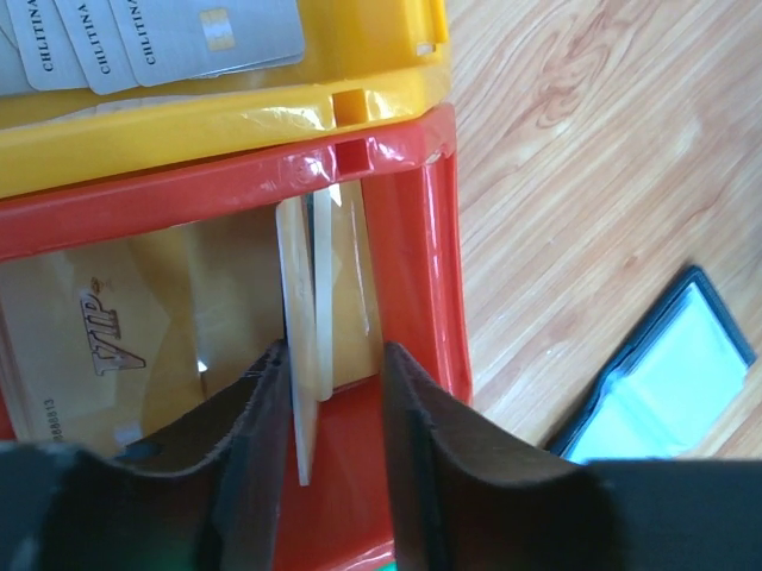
[request] Measure the gap from the fingertips to the gold VIP card at (100, 322). Measure in mm. Digits only.
[reply] 76
[request] Where does the red bin at (185, 196) sit, left or right, with respect to the gripper?
[reply] left
